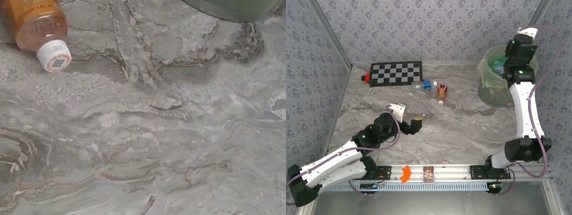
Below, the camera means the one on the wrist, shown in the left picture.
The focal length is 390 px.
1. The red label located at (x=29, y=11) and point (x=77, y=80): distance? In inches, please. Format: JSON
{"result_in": 3.4}
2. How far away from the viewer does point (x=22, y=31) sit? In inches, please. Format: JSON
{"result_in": 14.2}
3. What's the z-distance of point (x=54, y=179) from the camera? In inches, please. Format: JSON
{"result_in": 13.0}
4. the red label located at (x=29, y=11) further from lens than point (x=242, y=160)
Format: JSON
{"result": false}
